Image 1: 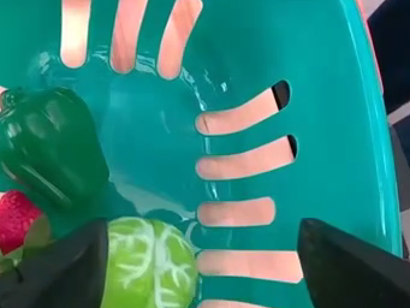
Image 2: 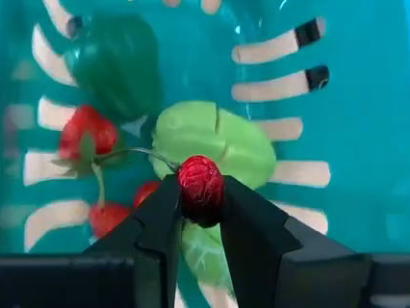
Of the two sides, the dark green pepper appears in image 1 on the left.
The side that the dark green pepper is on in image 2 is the left.
